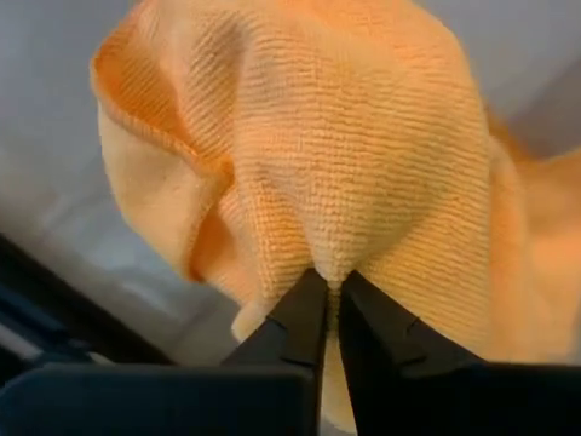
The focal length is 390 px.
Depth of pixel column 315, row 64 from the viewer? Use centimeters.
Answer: In camera coordinates, pixel column 315, row 64 has a depth of 9.7 cm.
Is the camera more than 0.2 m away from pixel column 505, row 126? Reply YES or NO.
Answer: NO
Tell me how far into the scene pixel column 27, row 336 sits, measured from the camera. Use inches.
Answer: In this image, the depth of pixel column 27, row 336 is roughly 6.8 in.
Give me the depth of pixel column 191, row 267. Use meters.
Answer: Along the camera's viewing axis, pixel column 191, row 267 is 0.137 m out.
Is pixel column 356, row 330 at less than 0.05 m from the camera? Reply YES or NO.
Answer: NO
